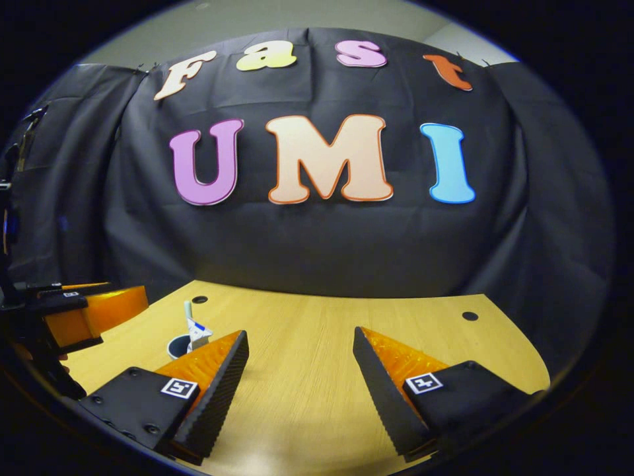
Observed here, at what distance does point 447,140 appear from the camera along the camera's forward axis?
49.8cm

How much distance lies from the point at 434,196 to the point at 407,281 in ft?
0.960

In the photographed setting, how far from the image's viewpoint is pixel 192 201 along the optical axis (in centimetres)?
56.0

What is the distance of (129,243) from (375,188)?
84.5 centimetres

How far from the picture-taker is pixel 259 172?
23.02 inches

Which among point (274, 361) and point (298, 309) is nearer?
point (274, 361)

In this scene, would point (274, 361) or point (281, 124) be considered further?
point (281, 124)

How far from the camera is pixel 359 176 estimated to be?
21.49 inches

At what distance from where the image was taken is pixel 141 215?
53.0 cm

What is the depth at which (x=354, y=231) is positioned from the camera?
574 mm

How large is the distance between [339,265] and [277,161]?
383 millimetres

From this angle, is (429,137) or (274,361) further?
(429,137)

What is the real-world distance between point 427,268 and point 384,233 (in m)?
0.190

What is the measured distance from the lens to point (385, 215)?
554 millimetres

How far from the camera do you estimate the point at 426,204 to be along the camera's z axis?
539 millimetres

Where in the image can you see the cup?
[177,344]

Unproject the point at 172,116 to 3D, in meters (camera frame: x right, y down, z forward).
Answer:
(-0.468, -0.471, 0.467)

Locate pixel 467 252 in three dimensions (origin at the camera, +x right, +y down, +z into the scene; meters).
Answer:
(0.486, 0.049, 0.550)

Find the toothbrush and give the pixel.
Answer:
(187,309)
